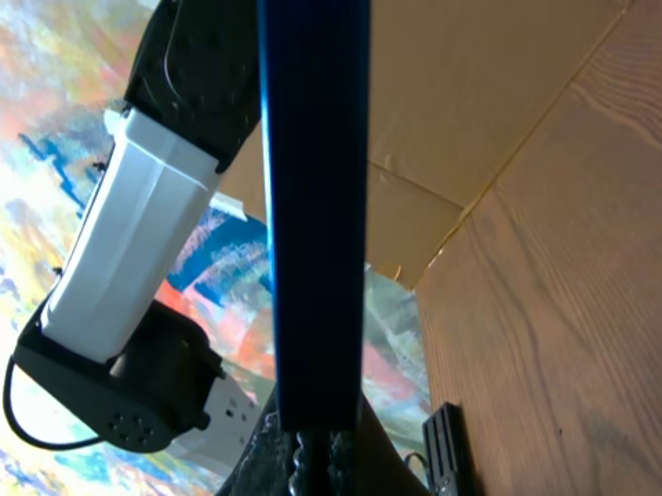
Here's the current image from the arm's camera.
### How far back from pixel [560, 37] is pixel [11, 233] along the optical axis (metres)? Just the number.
0.285

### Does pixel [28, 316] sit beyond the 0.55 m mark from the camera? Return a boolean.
True

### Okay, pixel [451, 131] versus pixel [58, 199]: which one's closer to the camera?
pixel [451, 131]

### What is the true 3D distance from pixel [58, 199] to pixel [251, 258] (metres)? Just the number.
0.440

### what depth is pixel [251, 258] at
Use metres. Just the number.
0.965

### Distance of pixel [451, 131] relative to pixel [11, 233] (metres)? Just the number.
0.976

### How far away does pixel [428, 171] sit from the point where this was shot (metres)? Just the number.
0.837

